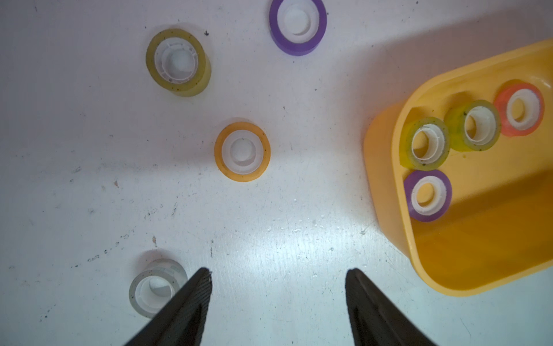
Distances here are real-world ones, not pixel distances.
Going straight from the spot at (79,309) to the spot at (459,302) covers 16.5 inches.
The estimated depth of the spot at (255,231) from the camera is 7.9 inches.
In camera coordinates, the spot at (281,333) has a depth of 8.5 inches.
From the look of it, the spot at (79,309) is 7.6 inches from the camera.
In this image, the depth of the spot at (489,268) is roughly 6.6 inches.
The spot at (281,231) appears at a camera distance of 8.0 inches.
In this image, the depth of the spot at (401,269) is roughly 8.7 inches.
